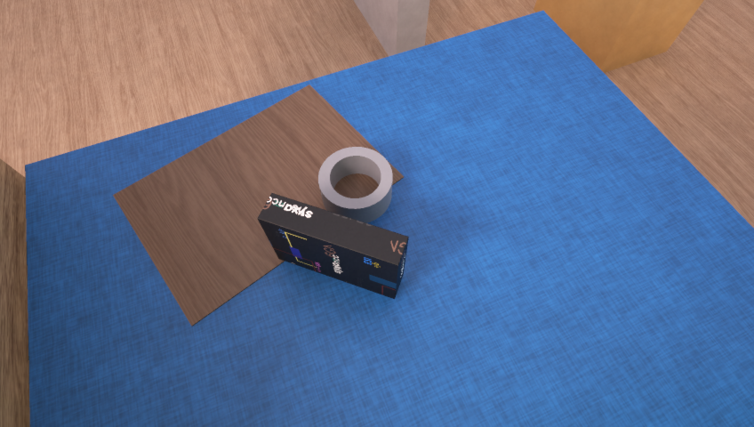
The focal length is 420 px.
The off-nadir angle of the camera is 29°.
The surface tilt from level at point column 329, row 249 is 90°.
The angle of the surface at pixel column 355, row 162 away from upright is 0°.
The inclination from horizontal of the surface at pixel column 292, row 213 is 0°.
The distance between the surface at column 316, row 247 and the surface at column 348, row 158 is 0.182 m.
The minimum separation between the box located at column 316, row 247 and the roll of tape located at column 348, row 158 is 0.049 m.
